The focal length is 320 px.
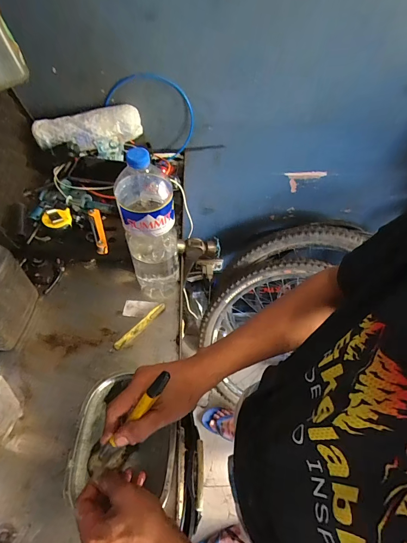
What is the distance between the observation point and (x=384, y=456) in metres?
0.215

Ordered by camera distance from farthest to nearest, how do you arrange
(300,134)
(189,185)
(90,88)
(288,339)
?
1. (189,185)
2. (300,134)
3. (90,88)
4. (288,339)

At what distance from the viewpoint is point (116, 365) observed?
1.891ft

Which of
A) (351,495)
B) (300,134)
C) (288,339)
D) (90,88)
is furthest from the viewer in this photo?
(300,134)

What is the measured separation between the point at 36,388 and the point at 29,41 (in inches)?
28.10

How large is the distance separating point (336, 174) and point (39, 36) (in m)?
0.858

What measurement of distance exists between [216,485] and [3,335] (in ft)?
3.324

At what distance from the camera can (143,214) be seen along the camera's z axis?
0.468 meters

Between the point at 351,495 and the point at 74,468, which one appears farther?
the point at 74,468

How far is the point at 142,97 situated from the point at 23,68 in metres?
0.507

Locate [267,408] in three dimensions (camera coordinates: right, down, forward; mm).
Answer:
(89, 189, 436)

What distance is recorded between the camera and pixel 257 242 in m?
1.111

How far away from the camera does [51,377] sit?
564mm

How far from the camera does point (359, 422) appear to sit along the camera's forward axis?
0.753 ft

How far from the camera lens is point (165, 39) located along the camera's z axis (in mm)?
854

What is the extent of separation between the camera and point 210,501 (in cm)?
115.7

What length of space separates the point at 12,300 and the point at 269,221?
2.868ft

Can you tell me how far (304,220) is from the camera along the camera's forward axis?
1.160 metres

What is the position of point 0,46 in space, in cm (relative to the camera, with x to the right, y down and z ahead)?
(-18.7, -20.8, 29.2)

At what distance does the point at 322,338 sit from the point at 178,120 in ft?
2.260

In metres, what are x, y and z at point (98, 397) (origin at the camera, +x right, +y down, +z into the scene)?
(-0.175, 0.210, 0.527)

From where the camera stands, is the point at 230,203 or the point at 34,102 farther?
the point at 230,203

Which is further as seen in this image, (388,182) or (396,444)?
(388,182)
